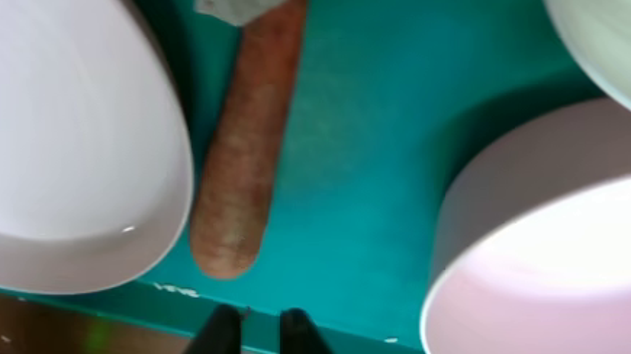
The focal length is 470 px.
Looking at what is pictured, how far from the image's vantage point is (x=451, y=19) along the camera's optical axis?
135 millimetres

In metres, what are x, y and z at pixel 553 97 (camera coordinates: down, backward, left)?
(-0.024, -0.148, -0.070)

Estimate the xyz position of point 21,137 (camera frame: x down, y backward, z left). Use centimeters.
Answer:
(-1.6, -17.1, 11.5)

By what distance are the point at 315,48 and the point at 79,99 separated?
8.6cm

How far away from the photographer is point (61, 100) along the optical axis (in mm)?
159

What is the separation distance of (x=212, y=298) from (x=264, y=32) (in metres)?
0.149

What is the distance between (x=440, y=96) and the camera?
15.1cm

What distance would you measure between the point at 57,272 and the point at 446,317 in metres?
0.166

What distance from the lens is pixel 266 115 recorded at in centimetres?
13.9

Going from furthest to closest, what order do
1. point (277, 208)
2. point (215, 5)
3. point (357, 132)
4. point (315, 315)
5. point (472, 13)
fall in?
point (315, 315) → point (277, 208) → point (357, 132) → point (472, 13) → point (215, 5)

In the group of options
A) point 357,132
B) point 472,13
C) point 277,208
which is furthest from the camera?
point 277,208

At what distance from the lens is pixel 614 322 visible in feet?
0.607

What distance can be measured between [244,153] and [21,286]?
5.50 inches

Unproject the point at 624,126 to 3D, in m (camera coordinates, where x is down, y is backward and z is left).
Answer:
(-0.012, -0.119, -0.073)

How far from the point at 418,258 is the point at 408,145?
57 mm

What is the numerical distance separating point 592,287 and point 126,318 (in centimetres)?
20.2

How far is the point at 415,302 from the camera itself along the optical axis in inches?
8.60

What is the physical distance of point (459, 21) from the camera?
0.135 meters

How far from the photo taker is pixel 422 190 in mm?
176

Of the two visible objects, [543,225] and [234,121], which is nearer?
[234,121]

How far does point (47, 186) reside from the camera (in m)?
0.187

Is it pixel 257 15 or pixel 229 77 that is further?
pixel 229 77

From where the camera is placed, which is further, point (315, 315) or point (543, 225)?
point (315, 315)
